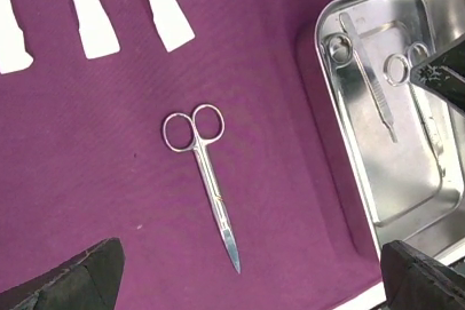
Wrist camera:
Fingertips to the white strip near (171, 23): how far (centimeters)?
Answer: The fingertips are 22.9 centimeters from the white strip near (171, 23).
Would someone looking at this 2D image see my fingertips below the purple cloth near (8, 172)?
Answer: Yes.
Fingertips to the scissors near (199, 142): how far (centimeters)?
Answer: The fingertips are 20.5 centimeters from the scissors near (199, 142).
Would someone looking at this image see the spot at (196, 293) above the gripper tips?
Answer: No.
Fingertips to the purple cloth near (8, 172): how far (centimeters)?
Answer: The fingertips are 21.8 centimeters from the purple cloth near (8, 172).
